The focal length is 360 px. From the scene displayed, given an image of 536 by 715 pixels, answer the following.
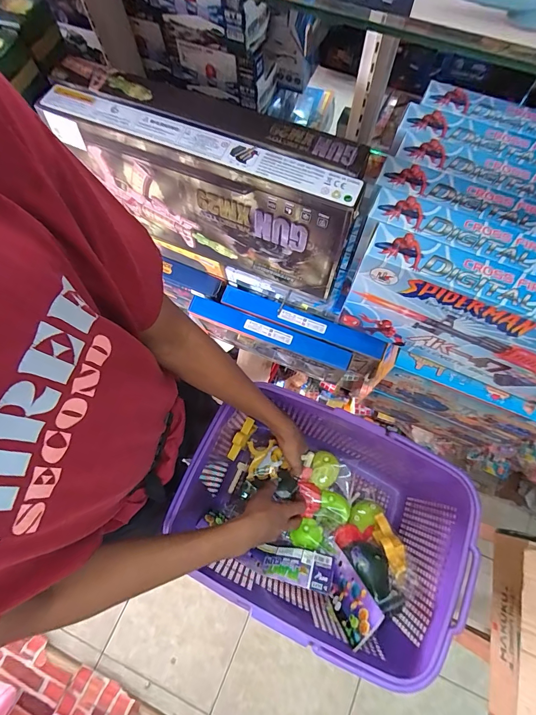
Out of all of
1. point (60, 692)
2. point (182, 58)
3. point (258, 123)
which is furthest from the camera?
point (60, 692)

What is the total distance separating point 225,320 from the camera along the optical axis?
2.503 ft

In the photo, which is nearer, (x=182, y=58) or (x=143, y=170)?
(x=143, y=170)

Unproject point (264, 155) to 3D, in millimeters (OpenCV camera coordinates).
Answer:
(-4, -248, 439)

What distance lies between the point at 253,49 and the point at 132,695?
174.2 cm

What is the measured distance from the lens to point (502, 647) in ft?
1.91

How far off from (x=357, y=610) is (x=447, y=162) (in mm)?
602

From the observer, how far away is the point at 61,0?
654mm

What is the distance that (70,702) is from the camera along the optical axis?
3.588 feet

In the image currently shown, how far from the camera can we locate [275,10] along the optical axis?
0.64 metres

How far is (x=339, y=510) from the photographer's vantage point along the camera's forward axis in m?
0.63

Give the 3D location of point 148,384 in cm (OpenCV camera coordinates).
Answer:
(-11.5, 2.6, 34.6)

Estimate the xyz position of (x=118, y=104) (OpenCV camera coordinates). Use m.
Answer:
(-0.195, -0.329, 0.467)

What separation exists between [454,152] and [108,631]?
63.00 inches

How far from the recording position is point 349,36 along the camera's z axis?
0.68 metres

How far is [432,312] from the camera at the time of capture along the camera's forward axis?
454 mm

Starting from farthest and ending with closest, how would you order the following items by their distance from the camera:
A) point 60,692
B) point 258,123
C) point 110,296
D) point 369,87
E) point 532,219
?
point 60,692 → point 369,87 → point 258,123 → point 532,219 → point 110,296

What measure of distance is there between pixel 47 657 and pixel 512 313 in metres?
1.60

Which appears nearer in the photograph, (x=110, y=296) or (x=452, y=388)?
(x=110, y=296)

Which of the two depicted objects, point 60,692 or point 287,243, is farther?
point 60,692

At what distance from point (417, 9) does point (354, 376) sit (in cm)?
105.1

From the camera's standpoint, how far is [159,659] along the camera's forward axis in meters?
1.19

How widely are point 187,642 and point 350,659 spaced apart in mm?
1037
